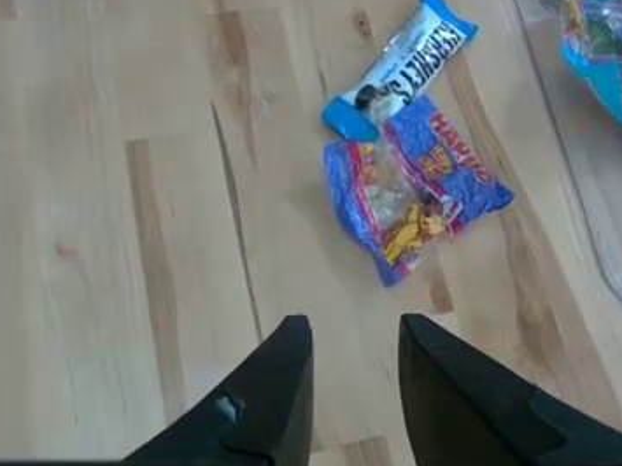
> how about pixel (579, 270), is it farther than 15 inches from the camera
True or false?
false
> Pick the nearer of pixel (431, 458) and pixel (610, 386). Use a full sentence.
From the camera's viewpoint, the closer of pixel (431, 458) and pixel (610, 386) is pixel (431, 458).
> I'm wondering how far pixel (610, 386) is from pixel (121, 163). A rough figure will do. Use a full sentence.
The estimated distance from pixel (610, 386) to pixel (121, 163) is 10 inches.
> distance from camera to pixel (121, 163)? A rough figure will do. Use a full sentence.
The camera is separated from pixel (121, 163) by 11 inches.
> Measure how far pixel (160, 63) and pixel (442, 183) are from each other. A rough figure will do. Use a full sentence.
distance from pixel (160, 63) to pixel (442, 183) is roughly 6 inches
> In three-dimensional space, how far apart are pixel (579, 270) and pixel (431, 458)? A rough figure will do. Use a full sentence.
The actual distance between pixel (579, 270) and pixel (431, 458) is close to 8 inches.
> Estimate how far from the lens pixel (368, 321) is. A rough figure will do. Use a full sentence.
The distance from the camera to pixel (368, 321) is 10 inches.
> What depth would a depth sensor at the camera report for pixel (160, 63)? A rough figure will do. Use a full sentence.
The camera is separated from pixel (160, 63) by 11 inches.
